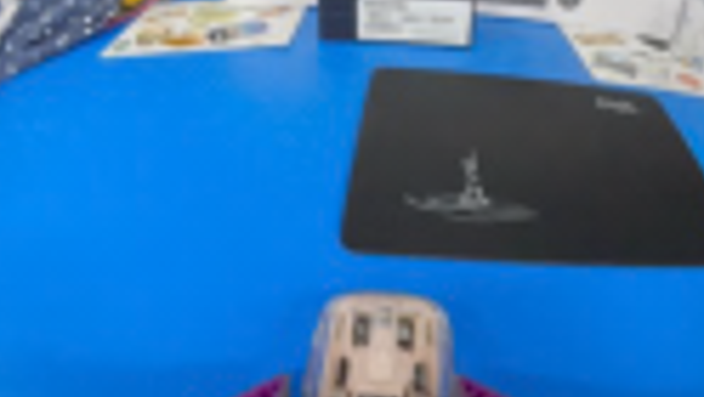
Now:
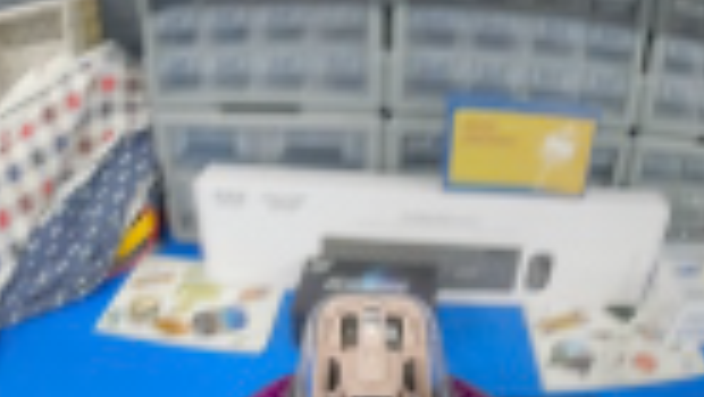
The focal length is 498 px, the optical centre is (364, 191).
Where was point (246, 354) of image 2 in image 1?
[268, 49]
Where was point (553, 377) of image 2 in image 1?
[601, 72]
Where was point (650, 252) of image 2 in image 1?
out of view
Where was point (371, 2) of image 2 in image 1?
out of view
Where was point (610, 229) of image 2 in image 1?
out of view
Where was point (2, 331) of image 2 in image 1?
out of view
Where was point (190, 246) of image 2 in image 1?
out of view
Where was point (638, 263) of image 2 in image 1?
out of view
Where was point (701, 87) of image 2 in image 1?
out of view
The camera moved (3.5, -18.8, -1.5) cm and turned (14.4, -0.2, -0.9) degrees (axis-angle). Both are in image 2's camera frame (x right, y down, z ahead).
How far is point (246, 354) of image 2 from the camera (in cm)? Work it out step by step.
In image 1: (268, 49)
Lens distortion: too large to triangulate
Depth by eye: about 49.2 cm
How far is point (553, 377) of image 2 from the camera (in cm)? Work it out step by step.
In image 1: (601, 72)
Lens distortion: too large to triangulate
Depth by eye: about 45.6 cm
